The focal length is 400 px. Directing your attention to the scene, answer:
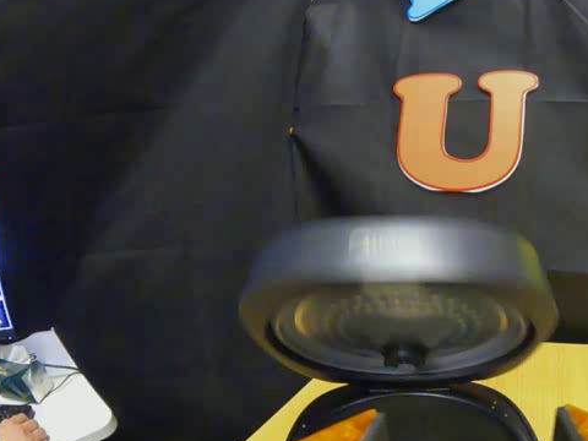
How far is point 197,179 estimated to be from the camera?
35.07 inches

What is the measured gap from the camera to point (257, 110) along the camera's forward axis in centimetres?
93.7

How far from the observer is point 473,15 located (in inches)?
27.01

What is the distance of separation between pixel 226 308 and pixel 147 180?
1.262 feet

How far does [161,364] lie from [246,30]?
911 mm

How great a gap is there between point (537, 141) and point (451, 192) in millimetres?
210

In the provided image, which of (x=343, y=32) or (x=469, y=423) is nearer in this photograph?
(x=469, y=423)

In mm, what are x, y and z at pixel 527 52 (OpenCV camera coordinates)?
(417, -404, 610)

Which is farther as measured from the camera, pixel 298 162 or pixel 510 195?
pixel 298 162

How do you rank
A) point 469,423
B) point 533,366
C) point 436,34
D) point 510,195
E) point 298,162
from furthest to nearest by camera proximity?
point 298,162
point 436,34
point 510,195
point 533,366
point 469,423

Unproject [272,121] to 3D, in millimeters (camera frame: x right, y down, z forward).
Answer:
(-70, -273, 958)

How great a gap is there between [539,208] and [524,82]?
11.50 inches

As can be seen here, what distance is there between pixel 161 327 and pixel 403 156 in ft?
2.33

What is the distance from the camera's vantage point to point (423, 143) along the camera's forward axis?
770mm

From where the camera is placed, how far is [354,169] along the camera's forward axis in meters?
0.87

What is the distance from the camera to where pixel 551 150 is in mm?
588

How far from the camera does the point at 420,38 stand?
77.8cm

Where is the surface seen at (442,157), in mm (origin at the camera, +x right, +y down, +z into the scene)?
(296, -151, 743)

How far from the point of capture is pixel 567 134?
0.56 m

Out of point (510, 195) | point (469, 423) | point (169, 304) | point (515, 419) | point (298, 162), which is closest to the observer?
point (515, 419)

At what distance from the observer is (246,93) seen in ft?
3.01

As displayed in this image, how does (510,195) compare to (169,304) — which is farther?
(169,304)

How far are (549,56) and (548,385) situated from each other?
0.70 meters
